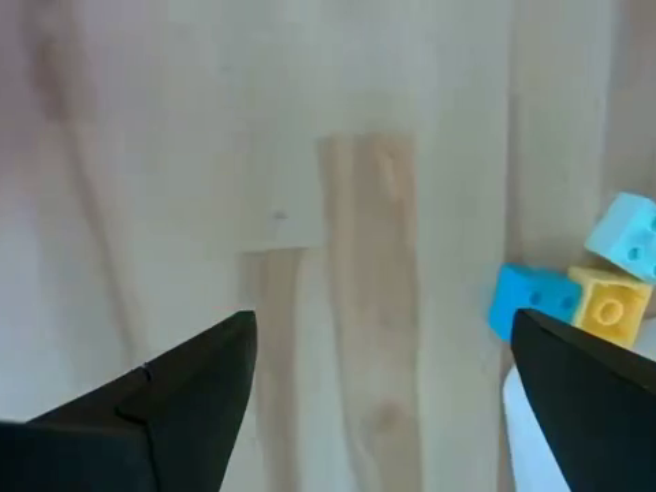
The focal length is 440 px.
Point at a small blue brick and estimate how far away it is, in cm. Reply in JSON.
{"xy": [532, 287], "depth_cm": 20.2}
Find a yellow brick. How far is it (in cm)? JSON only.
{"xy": [614, 299], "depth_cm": 20.5}
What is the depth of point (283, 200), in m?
0.200
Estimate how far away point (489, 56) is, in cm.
19.1
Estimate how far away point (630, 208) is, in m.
0.202
